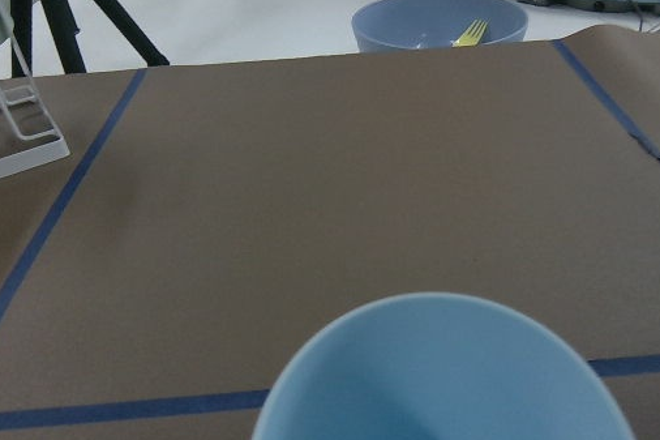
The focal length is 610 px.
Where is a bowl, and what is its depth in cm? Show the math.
Position in the image: (415, 20)
Endpoints: (352, 25), (524, 13)
Size in the image = sqrt((524 - 352)**2 + (25 - 13)**2) = 172 px
Actual size ~ 19.4 cm
Distance = focal length * actual size / size in the image = 610 * 19.4 / 172 = 68.8 cm
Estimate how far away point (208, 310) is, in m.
0.315
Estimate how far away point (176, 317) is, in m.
0.311
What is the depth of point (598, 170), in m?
0.402
